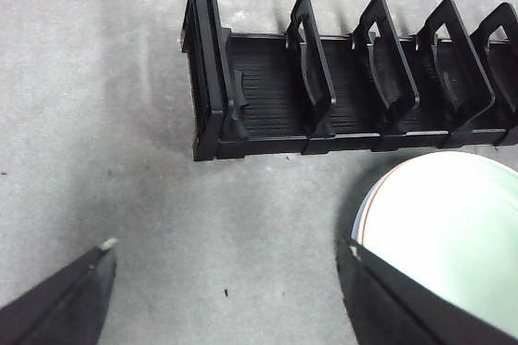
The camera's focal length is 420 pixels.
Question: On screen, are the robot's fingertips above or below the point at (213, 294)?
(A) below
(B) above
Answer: (B) above

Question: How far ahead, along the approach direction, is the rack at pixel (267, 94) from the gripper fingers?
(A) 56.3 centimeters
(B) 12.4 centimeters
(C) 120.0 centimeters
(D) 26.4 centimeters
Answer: (D) 26.4 centimeters

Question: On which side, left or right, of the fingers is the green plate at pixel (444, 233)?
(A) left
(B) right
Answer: (B) right

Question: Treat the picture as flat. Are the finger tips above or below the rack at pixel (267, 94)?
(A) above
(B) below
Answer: (B) below

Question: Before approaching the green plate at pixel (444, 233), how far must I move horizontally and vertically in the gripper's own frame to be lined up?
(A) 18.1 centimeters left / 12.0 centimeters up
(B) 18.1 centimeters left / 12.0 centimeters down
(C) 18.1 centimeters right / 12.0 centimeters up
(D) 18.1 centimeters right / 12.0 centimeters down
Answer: (D) 18.1 centimeters right / 12.0 centimeters down

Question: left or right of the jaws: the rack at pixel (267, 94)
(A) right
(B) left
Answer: (A) right

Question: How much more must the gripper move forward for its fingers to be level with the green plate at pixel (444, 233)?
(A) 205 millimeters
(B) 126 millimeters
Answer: (A) 205 millimeters

